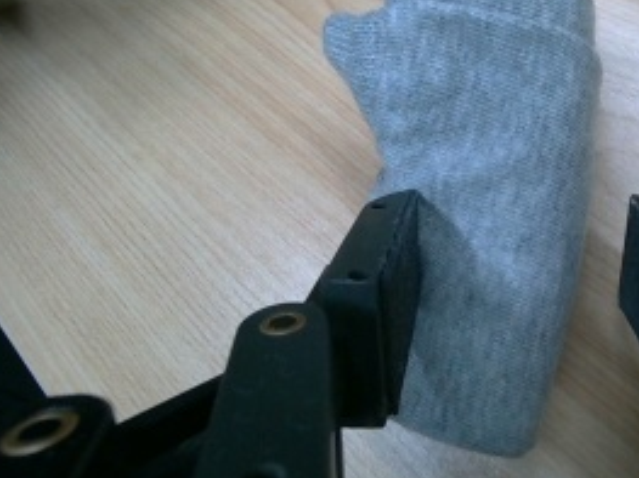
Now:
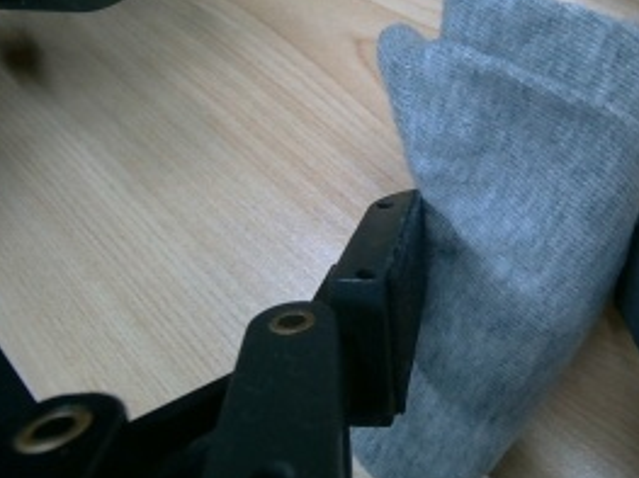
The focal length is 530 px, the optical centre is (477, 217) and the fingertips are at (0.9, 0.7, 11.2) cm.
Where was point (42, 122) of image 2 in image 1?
[21, 66]
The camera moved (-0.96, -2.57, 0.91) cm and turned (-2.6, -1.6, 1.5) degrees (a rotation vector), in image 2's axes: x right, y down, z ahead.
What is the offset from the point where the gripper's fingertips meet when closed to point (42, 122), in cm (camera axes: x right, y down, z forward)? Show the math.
Match in image 1: (21, 66)
Lens distortion: small
Without the rotation = (21, 66) rotated by (2.6, 1.6, -1.5) degrees = (36, 55)
Parallax in y = 55 - 122 = -67 px
Pixels from centre = 55 - 217 = -162 px
Depth = (focal length * move down - pixels from centre * move ahead) / parallax = (530 * (-2.57) - (-162) * 0.91) / (-67) = (-1362.1 - (-147.42)) / (-67) = -1214.68 / (-67) = 18.1 cm
Right of the camera ≈ -15.0 cm
Down from the camera ≈ -3.3 cm
Offset = (right, down, depth) - fingertips = (-15.0, -3.3, 18.1) - (0.9, 0.7, 11.2) = (-15.9, -4.0, 6.9) cm
Is that point where the fingertips would close? no
